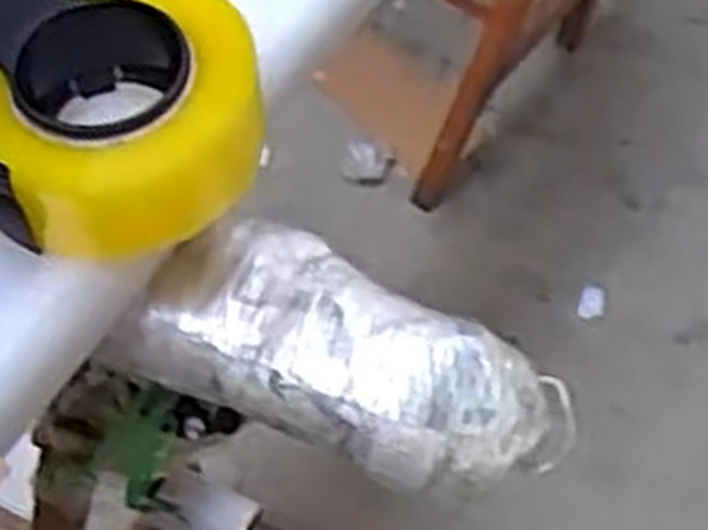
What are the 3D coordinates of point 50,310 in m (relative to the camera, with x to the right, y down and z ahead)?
(-0.137, 0.021, 0.584)

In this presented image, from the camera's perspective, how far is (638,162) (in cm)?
180.9

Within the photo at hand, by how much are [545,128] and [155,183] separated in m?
1.32

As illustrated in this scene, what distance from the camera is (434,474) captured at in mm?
633

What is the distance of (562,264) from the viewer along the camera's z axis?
1730mm

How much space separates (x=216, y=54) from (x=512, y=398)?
219 millimetres

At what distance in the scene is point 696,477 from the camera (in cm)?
155.1

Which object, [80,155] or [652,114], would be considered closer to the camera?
[80,155]

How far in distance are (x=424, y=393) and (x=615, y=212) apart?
1.19 m

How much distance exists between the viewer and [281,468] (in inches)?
58.17

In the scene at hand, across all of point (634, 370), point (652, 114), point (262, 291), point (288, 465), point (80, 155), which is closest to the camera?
point (80, 155)

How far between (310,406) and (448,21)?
4.255 feet

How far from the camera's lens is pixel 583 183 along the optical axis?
1793 millimetres

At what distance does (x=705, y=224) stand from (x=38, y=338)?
134.6 cm

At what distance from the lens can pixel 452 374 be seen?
635 mm

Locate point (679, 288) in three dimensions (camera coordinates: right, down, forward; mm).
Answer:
(416, 30, 1714)

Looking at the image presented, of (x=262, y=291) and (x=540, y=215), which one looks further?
(x=540, y=215)

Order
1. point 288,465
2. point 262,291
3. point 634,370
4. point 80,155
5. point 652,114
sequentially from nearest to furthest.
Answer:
point 80,155 < point 262,291 < point 288,465 < point 634,370 < point 652,114

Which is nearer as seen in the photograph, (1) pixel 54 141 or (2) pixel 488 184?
(1) pixel 54 141

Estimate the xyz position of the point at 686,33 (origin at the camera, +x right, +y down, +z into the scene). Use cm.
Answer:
(47.8, -33.4, 194.5)

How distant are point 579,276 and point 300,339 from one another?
1.13 metres

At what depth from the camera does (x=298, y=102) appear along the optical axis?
1.73 meters

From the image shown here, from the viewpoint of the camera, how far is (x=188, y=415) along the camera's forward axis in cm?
72.3
